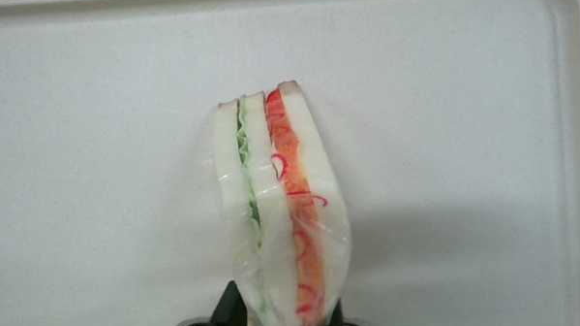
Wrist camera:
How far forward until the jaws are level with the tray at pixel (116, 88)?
roughly 6.1 cm
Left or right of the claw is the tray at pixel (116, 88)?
left
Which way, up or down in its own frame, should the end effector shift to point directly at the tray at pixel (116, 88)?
up
